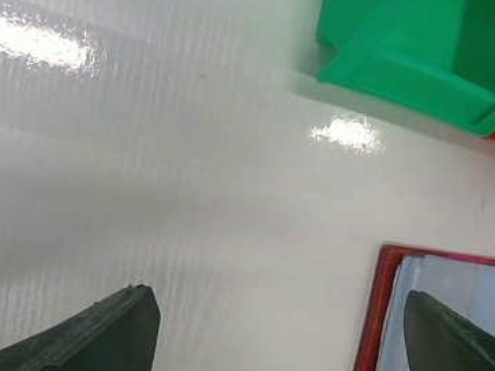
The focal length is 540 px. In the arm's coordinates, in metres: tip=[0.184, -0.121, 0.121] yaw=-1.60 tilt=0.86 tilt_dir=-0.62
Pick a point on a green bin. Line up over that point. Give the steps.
Green bin: at (449, 22)
Where the gripper would land: (150, 229)
Offset right in the image ~ 0.184 m
Offset up in the image ~ 0.107 m
Image right, in the arm's axes = (cos(yaw), sin(yaw)) = (cos(-1.60), sin(-1.60)) = (-0.029, -1.000)
Image up, in the arm's axes = (-sin(yaw), cos(yaw)) = (1.000, -0.029)
Move = offset right * image right + offset up * image up = 0.184 * (-0.029, -1.000) + 0.107 * (1.000, -0.029) = (0.102, -0.187) m
New position = tip + move = (0.184, -0.121) + (0.102, -0.187) = (0.286, -0.308) m
Length of the move = sqrt(0.102**2 + (-0.187)**2) = 0.213 m
Already lined up (within 0.02 m)? 0.213 >= 0.02, so no
